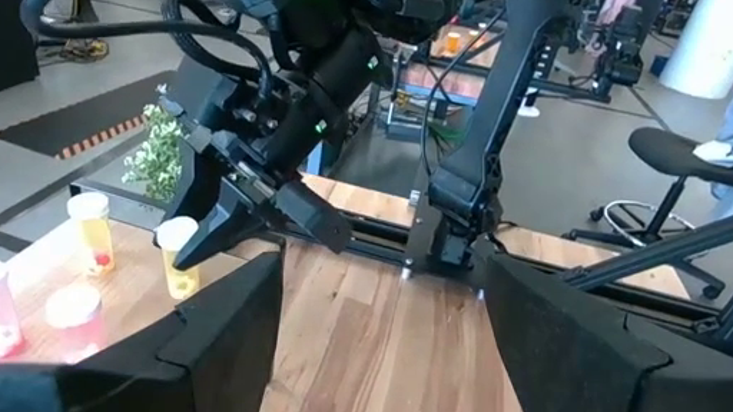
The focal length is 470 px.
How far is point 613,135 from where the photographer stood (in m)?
3.507

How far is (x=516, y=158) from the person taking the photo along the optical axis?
2909 mm

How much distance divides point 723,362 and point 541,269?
2.040ft

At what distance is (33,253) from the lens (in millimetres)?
363

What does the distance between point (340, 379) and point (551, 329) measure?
43.6 centimetres

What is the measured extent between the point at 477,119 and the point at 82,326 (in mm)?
447

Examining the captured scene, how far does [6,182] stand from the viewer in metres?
2.012

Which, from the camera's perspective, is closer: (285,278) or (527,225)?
(285,278)

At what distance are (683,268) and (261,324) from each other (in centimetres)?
240.3

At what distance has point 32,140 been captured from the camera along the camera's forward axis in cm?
234.7

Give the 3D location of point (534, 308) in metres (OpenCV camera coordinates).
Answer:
(0.030, 0.019, 0.085)

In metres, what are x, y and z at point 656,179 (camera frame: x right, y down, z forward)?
(1.803, -0.167, 2.924)

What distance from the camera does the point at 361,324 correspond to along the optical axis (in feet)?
1.810

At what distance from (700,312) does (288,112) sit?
2.067ft

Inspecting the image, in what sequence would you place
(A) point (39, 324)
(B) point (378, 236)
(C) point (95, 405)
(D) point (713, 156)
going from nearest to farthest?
(C) point (95, 405) → (A) point (39, 324) → (B) point (378, 236) → (D) point (713, 156)

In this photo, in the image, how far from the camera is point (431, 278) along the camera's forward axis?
0.642 meters

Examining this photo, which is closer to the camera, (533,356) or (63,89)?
(533,356)

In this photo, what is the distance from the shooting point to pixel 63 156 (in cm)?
226.3

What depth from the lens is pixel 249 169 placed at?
294 millimetres

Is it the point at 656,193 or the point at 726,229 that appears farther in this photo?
the point at 656,193

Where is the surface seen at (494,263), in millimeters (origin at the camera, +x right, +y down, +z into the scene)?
(28, 13, 103)

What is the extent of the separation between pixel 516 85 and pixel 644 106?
450.1cm

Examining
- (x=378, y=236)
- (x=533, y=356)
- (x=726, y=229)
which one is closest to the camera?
(x=533, y=356)
